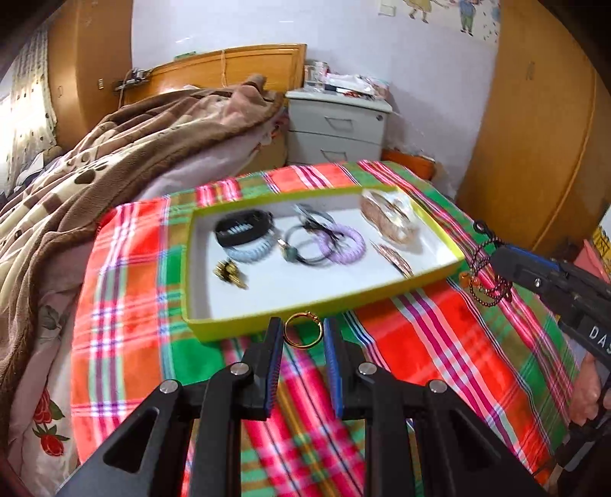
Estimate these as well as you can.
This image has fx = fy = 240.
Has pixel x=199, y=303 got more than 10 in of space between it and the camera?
Nope.
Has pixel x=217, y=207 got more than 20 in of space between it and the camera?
Nope.
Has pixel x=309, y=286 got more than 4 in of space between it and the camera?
Yep.
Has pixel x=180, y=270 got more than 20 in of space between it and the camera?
Nope.
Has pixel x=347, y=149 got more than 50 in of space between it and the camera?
Nope.
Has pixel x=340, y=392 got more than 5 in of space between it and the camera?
Nope.
